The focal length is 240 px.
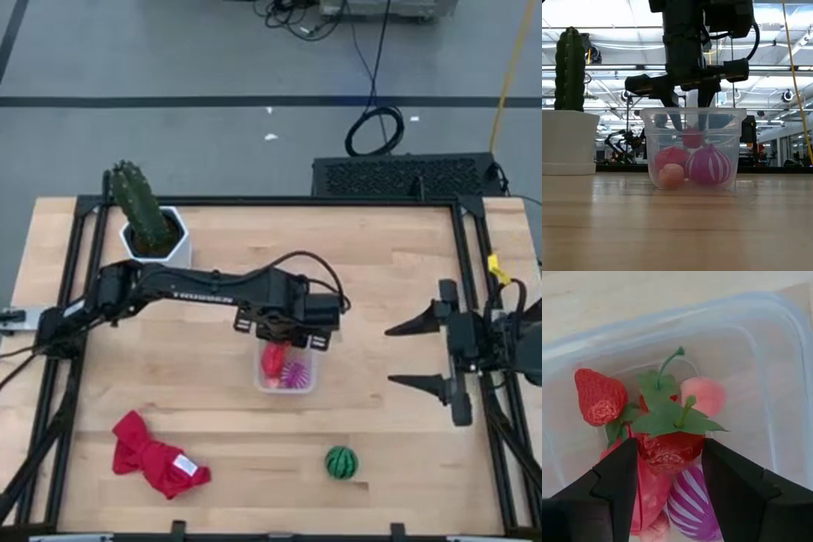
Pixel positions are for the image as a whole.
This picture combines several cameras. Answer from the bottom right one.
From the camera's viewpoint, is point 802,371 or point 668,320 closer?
point 668,320

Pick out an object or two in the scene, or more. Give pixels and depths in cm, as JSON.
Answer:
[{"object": "strawberry", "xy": [600, 397], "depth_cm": 13.7}]

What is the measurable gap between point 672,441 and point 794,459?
0.145 m

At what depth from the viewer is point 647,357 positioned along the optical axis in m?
0.168

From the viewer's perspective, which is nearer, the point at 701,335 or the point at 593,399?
the point at 593,399

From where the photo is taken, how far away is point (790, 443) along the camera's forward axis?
8.02 inches

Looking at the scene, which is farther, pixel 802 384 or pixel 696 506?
pixel 802 384

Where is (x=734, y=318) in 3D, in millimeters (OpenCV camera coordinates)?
(39, -61, 172)

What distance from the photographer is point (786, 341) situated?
183mm

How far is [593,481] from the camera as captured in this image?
0.064 meters

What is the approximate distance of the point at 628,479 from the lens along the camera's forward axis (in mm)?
77

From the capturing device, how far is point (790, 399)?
19.4 centimetres

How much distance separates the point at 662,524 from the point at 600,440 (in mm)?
75

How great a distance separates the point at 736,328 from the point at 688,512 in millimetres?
127

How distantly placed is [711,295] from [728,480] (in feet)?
0.428

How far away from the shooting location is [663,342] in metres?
0.167

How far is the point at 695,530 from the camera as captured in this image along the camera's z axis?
157 millimetres

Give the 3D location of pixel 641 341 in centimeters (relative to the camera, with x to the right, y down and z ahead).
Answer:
(-2.5, -4.4, 16.5)
